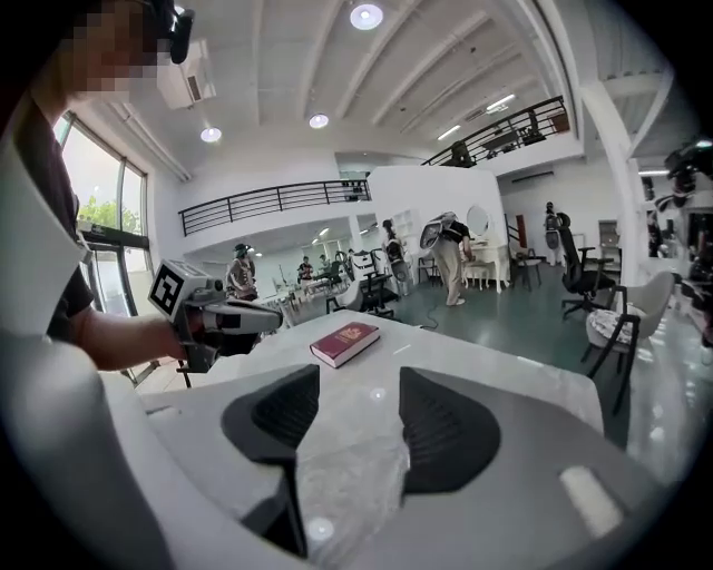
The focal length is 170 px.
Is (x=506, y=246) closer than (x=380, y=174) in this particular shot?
Yes

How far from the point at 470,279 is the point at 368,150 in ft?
20.045

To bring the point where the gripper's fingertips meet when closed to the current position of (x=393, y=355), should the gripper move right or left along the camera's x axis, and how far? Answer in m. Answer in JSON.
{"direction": "right", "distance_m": 0.126}

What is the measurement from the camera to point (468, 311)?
2.217m

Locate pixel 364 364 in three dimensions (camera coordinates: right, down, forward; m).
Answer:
(0.023, 0.254, 0.505)

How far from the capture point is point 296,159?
189.02 inches

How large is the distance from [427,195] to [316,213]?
11.091 ft

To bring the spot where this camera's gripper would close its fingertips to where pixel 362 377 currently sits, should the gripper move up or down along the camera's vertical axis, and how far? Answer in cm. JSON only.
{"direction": "down", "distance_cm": 21.3}

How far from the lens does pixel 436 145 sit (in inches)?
261.58

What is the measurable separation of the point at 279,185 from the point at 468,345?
20.385 ft

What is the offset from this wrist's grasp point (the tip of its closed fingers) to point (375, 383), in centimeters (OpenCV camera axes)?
(5.7, 21.2, 30.7)

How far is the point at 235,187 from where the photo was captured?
4.194m

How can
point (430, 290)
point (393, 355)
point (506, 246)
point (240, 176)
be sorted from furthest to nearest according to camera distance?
point (240, 176) → point (430, 290) → point (506, 246) → point (393, 355)

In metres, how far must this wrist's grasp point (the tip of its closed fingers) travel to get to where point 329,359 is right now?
0.456

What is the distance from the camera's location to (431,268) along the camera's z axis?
4.068 m

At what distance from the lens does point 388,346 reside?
0.576 metres

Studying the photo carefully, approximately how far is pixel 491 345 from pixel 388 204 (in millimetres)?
4814

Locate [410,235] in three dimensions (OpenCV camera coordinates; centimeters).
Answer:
(146.0, -137.4, 441.6)

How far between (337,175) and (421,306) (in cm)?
538.4

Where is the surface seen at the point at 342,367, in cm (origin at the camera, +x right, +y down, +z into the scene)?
(-4.8, 26.7, 50.8)

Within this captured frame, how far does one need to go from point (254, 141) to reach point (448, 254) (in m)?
6.830

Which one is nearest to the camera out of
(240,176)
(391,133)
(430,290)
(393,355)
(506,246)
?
(393,355)

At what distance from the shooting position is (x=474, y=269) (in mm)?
2951

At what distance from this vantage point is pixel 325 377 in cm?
47.2

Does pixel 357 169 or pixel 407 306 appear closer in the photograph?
pixel 407 306

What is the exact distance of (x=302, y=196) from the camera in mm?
5036

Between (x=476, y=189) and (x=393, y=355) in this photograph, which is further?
(x=476, y=189)
